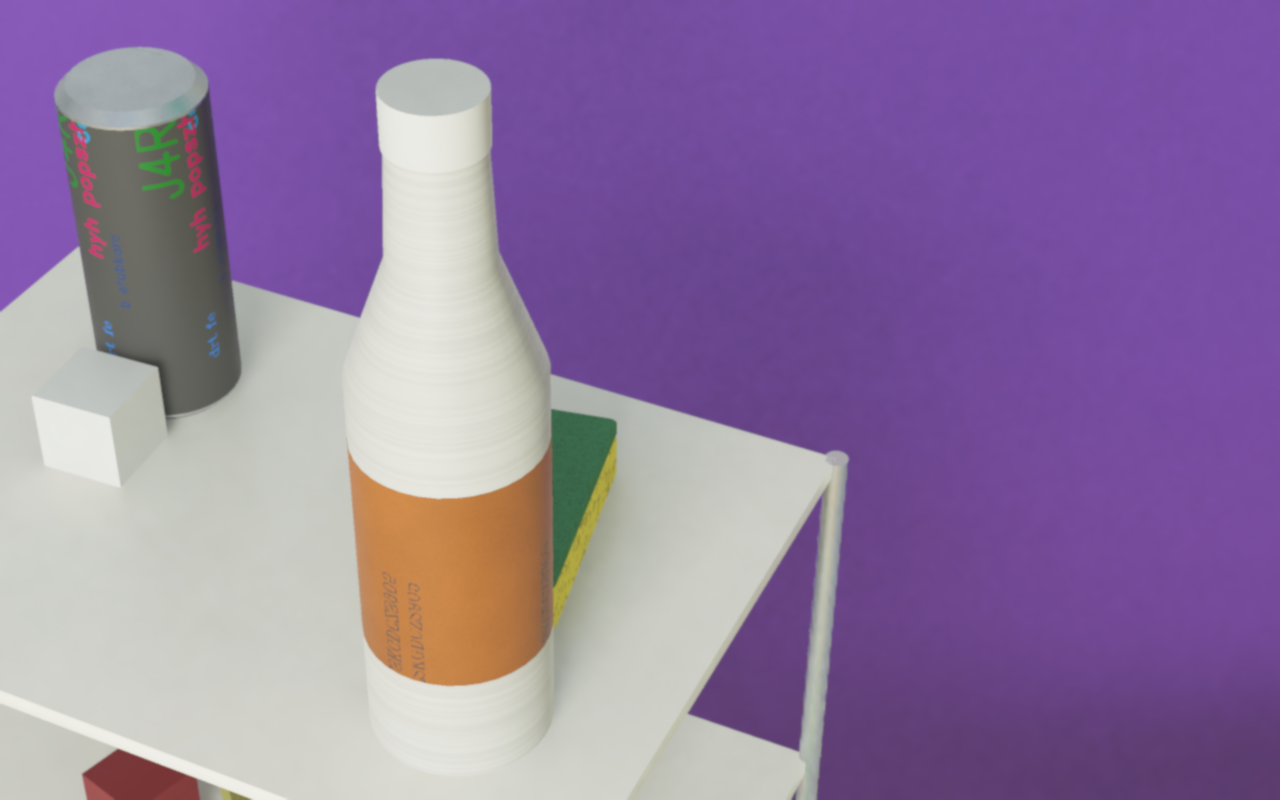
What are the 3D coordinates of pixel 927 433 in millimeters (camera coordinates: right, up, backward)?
(189, -22, -1462)

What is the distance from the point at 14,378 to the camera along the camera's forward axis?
860 millimetres

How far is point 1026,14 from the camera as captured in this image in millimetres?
1276

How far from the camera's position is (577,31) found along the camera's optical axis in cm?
125.6

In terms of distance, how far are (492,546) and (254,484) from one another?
19.3cm

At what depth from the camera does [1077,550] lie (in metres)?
1.540

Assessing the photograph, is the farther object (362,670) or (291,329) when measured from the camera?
(291,329)

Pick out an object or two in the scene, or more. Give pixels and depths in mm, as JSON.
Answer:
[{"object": "bottle", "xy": [449, 448], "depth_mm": 620}]

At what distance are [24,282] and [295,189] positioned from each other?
17.5cm

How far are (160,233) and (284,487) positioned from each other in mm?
102

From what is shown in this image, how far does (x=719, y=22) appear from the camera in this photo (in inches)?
49.64

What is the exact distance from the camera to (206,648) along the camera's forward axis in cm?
74.5

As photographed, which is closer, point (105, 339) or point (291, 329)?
point (105, 339)

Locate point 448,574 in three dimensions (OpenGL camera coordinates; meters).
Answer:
(-0.056, -0.051, -0.649)

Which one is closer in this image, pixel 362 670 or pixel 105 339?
pixel 362 670

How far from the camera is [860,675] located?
1596 millimetres

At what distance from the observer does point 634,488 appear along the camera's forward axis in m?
0.814

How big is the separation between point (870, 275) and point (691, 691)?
0.681 metres
